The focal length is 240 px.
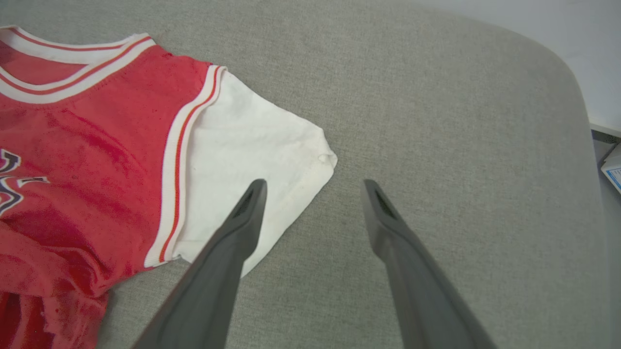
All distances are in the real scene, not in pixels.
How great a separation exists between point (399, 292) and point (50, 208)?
21.4 cm

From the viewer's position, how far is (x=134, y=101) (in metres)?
0.190

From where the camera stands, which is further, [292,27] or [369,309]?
[292,27]

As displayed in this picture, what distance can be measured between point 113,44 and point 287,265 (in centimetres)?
25.5

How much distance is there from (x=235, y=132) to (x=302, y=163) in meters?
0.060

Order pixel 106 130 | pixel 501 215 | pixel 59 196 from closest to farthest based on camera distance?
1. pixel 59 196
2. pixel 106 130
3. pixel 501 215

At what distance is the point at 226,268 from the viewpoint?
0.229ft

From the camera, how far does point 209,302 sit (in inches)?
2.40

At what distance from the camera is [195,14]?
0.234 metres

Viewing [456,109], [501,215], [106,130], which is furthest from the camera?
[456,109]

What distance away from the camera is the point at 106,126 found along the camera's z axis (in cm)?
18.1

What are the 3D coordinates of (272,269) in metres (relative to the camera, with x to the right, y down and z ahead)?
(-0.027, 0.072, 0.175)

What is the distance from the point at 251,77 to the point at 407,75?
0.500 ft

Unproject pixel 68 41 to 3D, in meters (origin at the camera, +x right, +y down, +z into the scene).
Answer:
(-0.229, -0.124, 0.211)

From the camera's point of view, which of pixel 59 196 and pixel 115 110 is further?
pixel 115 110

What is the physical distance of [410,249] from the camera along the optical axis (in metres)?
0.072

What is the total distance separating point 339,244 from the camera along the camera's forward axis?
0.183m

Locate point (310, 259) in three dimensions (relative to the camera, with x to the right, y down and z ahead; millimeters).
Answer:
(1, 66, 179)

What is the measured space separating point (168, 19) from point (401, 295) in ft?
0.977

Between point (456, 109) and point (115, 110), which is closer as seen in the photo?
point (115, 110)

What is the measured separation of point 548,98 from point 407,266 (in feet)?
1.077

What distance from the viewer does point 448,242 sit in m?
0.193

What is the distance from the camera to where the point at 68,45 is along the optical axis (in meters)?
0.209
